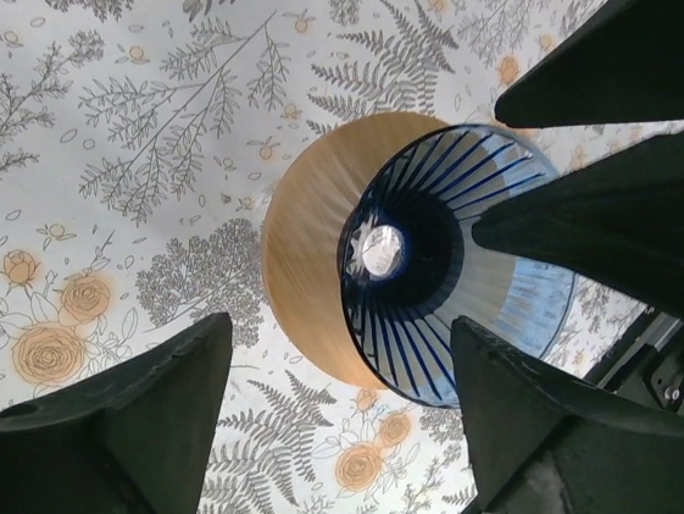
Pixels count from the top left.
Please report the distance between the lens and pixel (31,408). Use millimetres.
Pixel (31,408) sits 74 mm from the camera.

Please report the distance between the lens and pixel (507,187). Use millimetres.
Pixel (507,187) sits 179 mm from the camera.

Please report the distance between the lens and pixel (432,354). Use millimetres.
Pixel (432,354) sits 182 mm from the camera.

